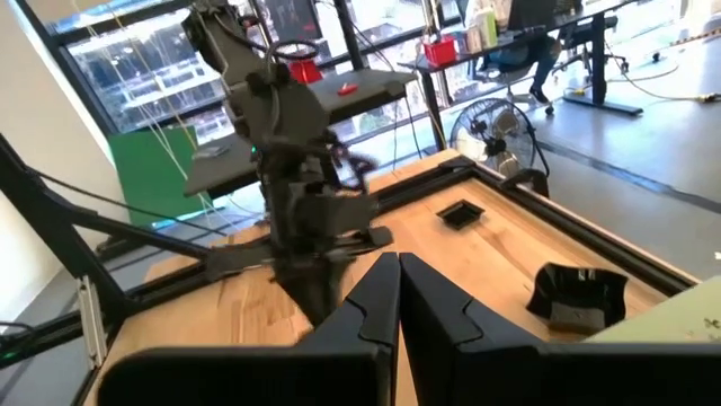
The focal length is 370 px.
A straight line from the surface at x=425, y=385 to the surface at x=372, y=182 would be 0.79 m long.
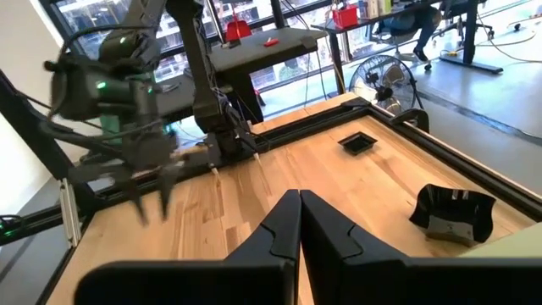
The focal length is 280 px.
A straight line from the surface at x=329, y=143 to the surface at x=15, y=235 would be 0.77 m long.
